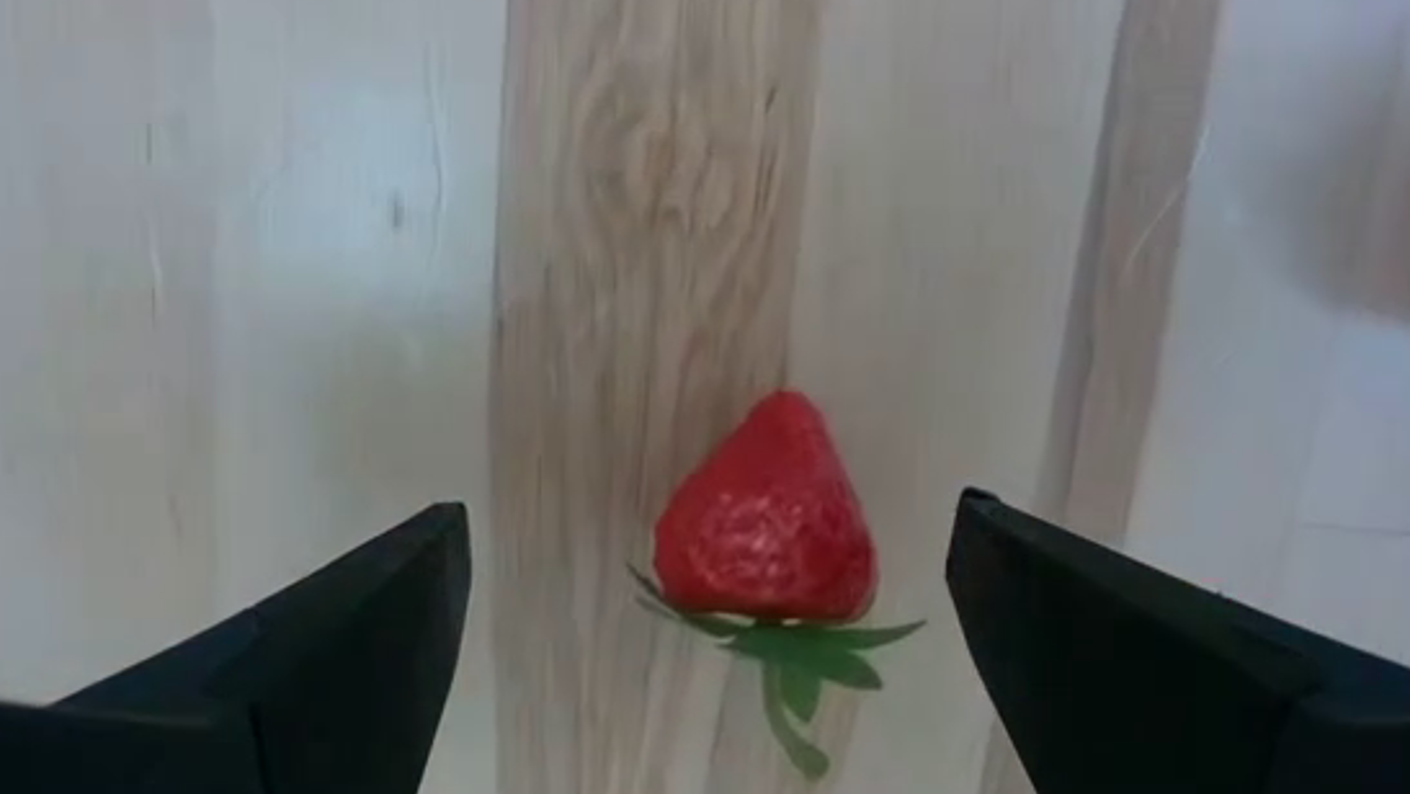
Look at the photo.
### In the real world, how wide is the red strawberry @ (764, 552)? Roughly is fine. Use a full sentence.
For the red strawberry @ (764, 552), the width is 3 cm.

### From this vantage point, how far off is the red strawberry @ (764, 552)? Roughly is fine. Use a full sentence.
The range from the camera to the red strawberry @ (764, 552) is 11 cm.

